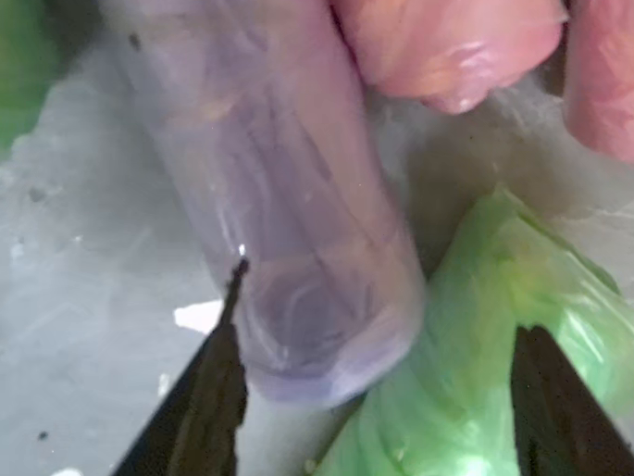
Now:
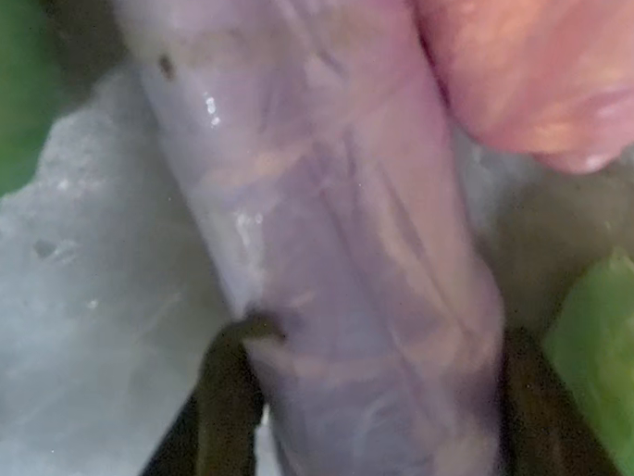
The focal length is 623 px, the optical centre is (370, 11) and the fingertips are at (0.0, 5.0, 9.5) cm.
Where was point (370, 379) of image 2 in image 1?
[292, 273]
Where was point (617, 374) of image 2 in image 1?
[491, 269]
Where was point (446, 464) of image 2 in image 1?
[355, 339]
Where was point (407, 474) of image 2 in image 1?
[324, 346]
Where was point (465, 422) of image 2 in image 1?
[371, 308]
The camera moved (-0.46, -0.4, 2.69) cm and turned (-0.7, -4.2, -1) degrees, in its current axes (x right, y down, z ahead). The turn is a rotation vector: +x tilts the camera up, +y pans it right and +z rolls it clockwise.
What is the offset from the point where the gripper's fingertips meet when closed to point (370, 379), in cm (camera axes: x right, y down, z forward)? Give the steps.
Same point in image 1: (292, 273)
Lens distortion: small
Without the rotation = (292, 273) rotated by (0.7, 4.2, 1) degrees = (334, 261)
Disparity in y = 261 − 379 = -118 px
Pixels from centre = 261 − 11 = 250 px
Depth = (focal length × move down − pixels from centre × move ahead) ÷ disparity = (623 × (-0.4) − 250 × 2.69) ÷ (-118) = (-249.2 − 672.5) ÷ (-118) = -921.7 ÷ (-118) = 7.8 cm
Right of the camera ≈ 0.0 cm
Down from the camera ≈ 4.3 cm
From the fingertips = (right, down, depth) − fingertips = (0.0, 4.3, 7.8) − (0.0, 5.0, 9.5) = (0.0, -0.7, -1.7) cm
Between the fingers? maybe
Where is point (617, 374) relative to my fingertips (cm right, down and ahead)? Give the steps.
Same point in image 1: (491, 269)
Lens distortion: small
Without the rotation = (491, 269) rotated by (0.7, 4.2, 1) degrees = (534, 267)
Disparity in y = 267 − 374 = -107 px
Pixels from centre = 267 − 11 = 256 px
Depth = (focal length × move down − pixels from centre × move ahead) ÷ disparity = (623 × (-0.4) − 256 × 2.69) ÷ (-107) = (-249.2 − 688.64) ÷ (-107) = -937.84 ÷ (-107) = 8.8 cm
Right of the camera ≈ 3.5 cm
Down from the camera ≈ 4.8 cm
From the fingertips = (right, down, depth) − fingertips = (3.5, 4.8, 8.8) − (0.0, 5.0, 9.5) = (3.5, -0.2, -0.7) cm
Between the fingers? maybe
